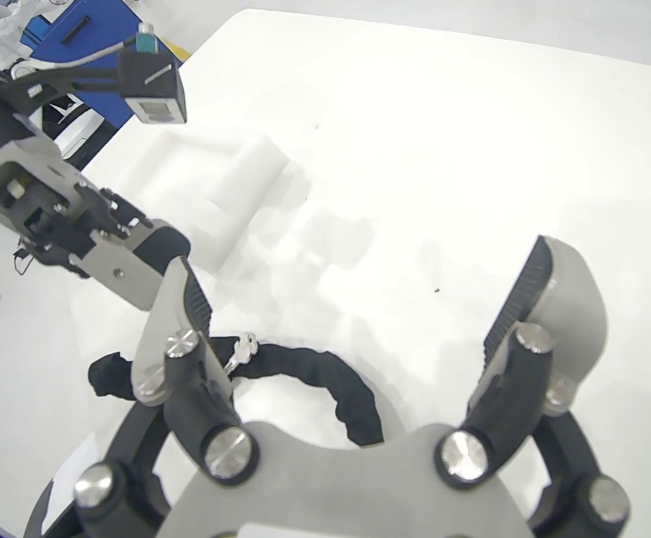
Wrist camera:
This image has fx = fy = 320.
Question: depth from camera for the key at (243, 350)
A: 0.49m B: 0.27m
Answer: B

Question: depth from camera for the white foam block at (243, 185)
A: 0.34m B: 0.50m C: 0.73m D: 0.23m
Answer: A

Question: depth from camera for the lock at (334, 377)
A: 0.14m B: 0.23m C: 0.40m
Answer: B

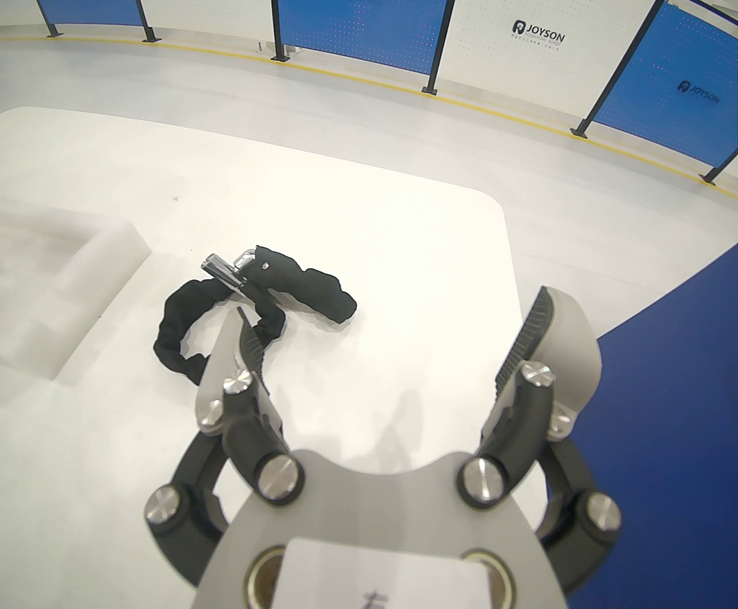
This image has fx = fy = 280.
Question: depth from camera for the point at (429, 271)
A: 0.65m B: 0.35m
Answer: B

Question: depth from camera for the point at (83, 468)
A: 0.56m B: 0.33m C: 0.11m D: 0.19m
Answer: D

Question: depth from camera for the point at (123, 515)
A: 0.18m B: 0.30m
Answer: A

